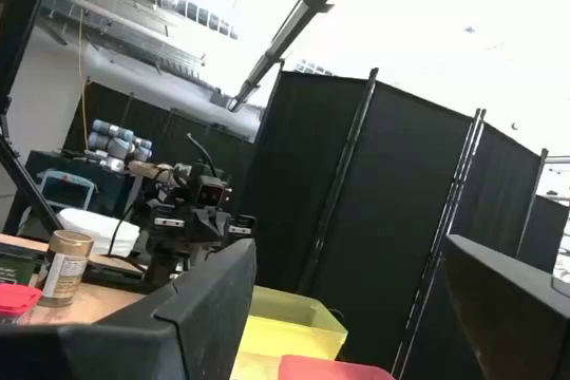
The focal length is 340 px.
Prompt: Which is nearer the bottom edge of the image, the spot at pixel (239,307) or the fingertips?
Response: The spot at pixel (239,307).

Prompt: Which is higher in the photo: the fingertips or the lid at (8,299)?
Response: The fingertips.

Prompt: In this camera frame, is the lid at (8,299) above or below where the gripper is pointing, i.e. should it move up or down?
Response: Down.

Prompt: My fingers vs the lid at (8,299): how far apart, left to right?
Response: 34.5 cm to the left.

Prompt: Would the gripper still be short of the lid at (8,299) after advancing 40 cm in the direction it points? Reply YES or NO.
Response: NO.

